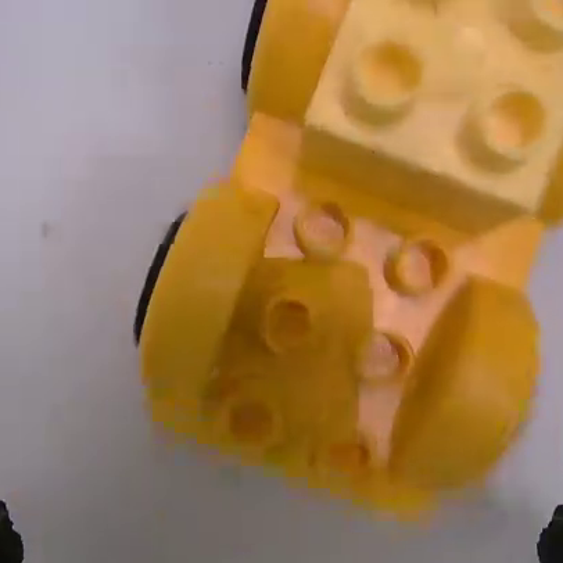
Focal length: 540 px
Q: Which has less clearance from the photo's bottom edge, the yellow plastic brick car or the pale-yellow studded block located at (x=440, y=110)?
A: The yellow plastic brick car.
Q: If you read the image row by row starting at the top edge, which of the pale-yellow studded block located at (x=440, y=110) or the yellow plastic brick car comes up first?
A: The pale-yellow studded block.
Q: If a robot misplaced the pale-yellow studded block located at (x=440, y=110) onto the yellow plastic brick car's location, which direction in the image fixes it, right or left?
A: Right.
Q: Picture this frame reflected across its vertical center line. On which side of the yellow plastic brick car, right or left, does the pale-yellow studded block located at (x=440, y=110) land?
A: Left.
